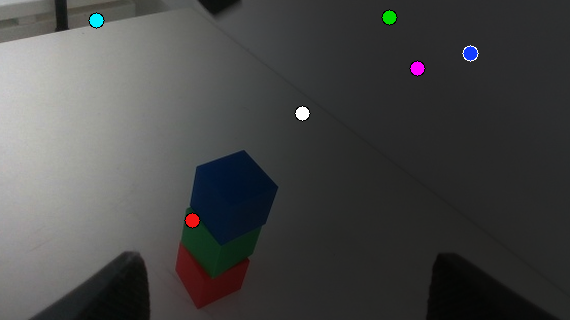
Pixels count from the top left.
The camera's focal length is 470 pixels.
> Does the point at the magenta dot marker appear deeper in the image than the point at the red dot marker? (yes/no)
yes
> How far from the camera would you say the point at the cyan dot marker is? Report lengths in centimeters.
Estimated at 88.3 cm.
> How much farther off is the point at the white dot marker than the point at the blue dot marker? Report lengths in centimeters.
About 14.8 cm further away.
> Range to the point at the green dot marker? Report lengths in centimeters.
That's 62.6 cm.
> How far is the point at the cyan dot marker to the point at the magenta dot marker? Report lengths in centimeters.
Roughly 61.3 cm.
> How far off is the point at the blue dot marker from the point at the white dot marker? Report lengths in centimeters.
Estimated: 25.1 cm.
